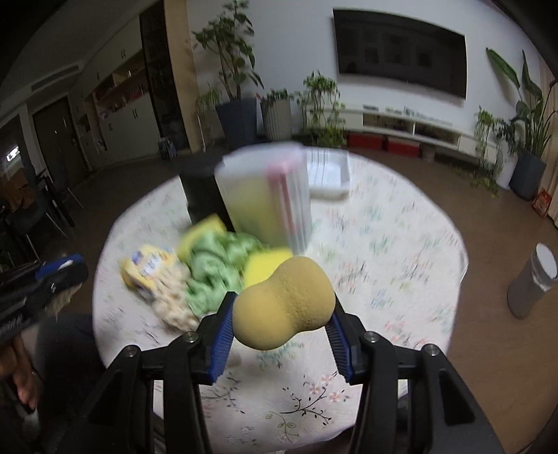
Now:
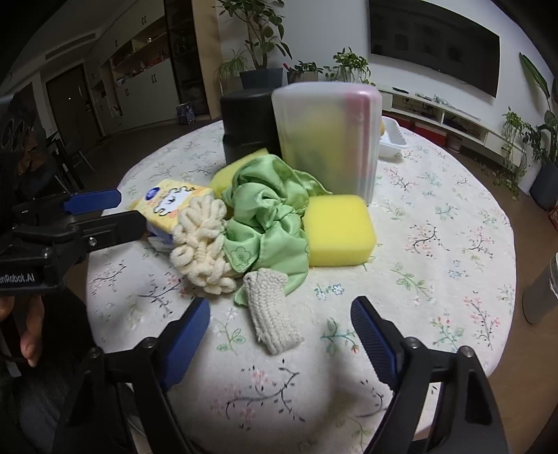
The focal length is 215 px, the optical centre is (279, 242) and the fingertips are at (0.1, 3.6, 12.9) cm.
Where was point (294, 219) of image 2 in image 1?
[233, 276]
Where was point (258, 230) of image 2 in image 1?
[209, 286]
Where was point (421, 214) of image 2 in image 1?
[353, 251]
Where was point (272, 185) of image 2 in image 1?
[216, 254]
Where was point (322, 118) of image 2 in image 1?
[252, 192]
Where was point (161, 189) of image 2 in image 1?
[143, 255]
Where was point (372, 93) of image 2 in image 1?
[290, 163]
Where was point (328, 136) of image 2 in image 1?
[258, 205]
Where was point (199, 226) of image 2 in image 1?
[169, 287]
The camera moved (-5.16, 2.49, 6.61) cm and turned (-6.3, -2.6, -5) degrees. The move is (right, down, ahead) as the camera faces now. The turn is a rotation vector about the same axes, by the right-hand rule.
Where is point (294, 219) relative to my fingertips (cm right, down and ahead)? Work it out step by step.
In image 1: (233, 276)
Lens distortion: small
Corrected for the turn = (233, 276) rotated by (6.3, 2.6, 5) degrees = (242, 248)
Shift in x = 242 - 294 = -52 px
Pixels from centre = 242 - 279 = -37 px
Depth = (focal length × move right - pixels from centre × move ahead) / shift = (215 × (-5.16) - (-37) × 6.61) / (-52) = (-1109.4 - (-244.57)) / (-52) = -864.83 / (-52) = 16.6 cm
Right of the camera = (x - centre x) × depth / focal length = (294 - 279) × 16.6 / 215 = 1.2 cm
Down from the camera = (y - centre y) × depth / focal length = (219 - 242) × 16.6 / 215 = -1.8 cm
Offset = (right, down, depth) - fingertips = (1.2, -1.8, 16.6) - (0.1, 3.6, 12.9) = (1.1, -5.4, 3.7) cm
If I closed now, would that point be between the fingertips? no
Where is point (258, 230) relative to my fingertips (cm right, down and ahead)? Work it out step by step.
In image 1: (209, 286)
Lens distortion: too large to triangulate
Estimated depth ≈ 15.5 cm
Right of the camera = (x - centre x) × depth / focal length = (258 - 279) × 15.5 / 215 = -1.5 cm
Down from the camera = (y - centre y) × depth / focal length = (230 - 242) × 15.5 / 215 = -0.9 cm
Offset = (right, down, depth) - fingertips = (-1.5, -0.9, 15.5) - (0.1, 3.6, 12.9) = (-1.6, -4.5, 2.6) cm
If I closed now, would that point be between the fingertips? no
